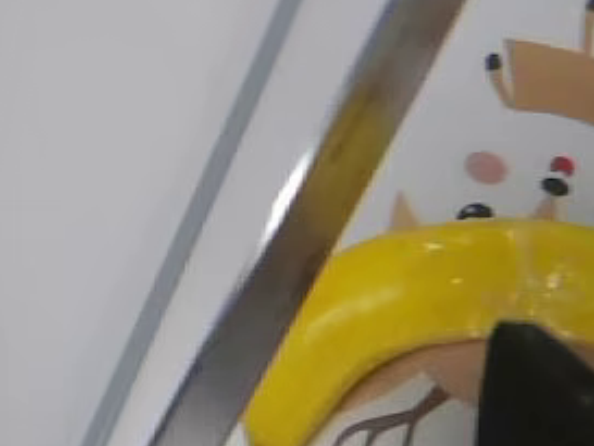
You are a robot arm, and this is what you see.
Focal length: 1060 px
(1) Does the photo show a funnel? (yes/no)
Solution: No.
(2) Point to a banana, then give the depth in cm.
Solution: <562, 296>, 30.4 cm
